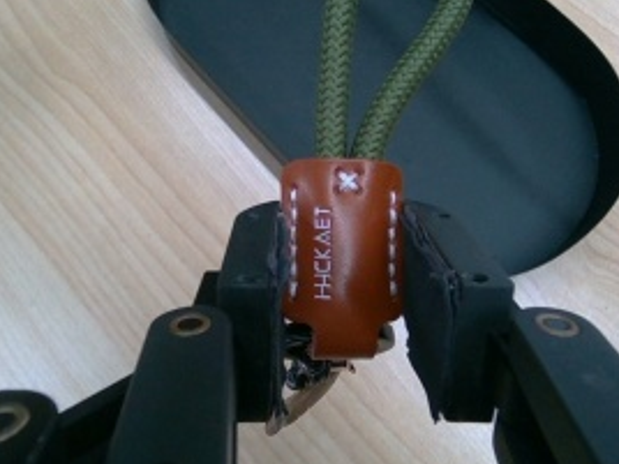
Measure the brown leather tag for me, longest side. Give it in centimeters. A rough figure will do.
4cm
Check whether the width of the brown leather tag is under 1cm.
no
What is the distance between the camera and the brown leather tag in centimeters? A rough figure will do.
9cm
